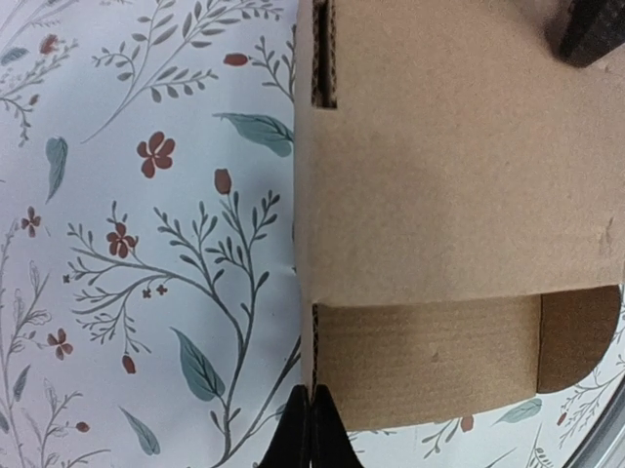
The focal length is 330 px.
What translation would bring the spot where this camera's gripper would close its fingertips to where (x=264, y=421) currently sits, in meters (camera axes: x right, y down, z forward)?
(-0.019, 0.024, 0.024)

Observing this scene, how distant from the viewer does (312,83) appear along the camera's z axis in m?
0.058

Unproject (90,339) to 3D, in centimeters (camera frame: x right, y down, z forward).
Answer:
(-9.1, 4.6, 11.2)

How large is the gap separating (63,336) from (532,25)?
0.200 meters

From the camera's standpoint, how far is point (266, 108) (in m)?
0.118

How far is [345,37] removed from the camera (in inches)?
2.26

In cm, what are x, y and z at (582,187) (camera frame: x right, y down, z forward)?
(6.6, -1.0, 6.2)

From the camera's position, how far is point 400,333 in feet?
0.379

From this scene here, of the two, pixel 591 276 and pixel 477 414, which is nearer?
pixel 591 276

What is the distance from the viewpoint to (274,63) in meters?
0.118

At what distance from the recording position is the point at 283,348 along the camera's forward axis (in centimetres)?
11.8

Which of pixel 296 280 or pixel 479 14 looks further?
pixel 296 280

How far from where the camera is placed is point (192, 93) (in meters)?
0.116

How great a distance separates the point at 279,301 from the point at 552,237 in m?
0.090

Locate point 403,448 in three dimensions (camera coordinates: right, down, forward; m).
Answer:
(0.041, 0.096, 0.121)

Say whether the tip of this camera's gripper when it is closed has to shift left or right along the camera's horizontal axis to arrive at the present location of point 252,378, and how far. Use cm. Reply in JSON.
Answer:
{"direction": "left", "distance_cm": 2.2}

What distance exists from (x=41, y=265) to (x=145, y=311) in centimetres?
5.5

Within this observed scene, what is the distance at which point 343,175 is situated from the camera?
0.057m

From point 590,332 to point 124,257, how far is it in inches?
7.07

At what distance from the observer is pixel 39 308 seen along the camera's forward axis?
0.110m

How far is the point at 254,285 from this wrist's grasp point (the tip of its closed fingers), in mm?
45

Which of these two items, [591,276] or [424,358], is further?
[424,358]

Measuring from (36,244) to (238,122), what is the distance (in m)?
0.103

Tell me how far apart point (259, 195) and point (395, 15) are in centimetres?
7.6

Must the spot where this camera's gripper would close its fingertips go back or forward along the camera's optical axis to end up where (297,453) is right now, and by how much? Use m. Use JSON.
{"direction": "back", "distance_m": 0.033}
